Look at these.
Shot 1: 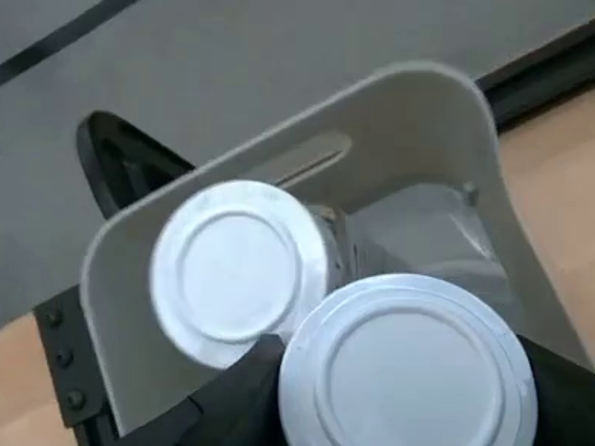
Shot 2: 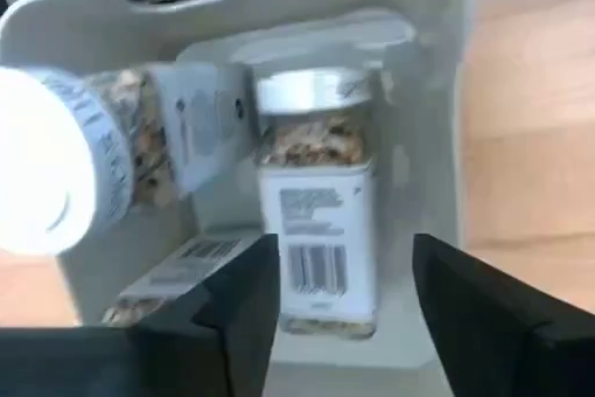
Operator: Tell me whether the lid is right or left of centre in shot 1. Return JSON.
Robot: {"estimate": "right"}
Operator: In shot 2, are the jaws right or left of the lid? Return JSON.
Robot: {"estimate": "right"}
